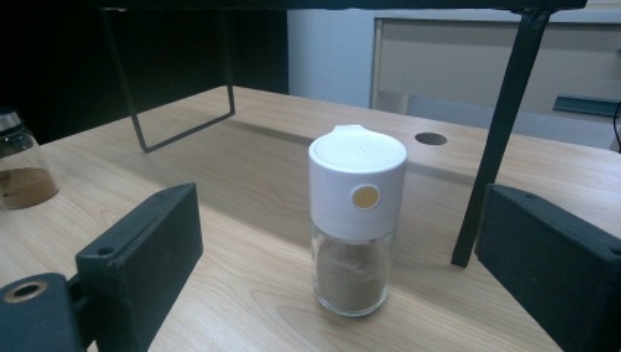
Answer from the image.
So how far away from us is the white plastic cap in this picture? Give it in cm.
23.5 cm
How long is the white plastic cap, measured along its longest visible side? Give it in cm.
9.6 cm
Planning a pinch grasp on the white plastic cap: how wide is it? Give it in cm.
6.6 cm
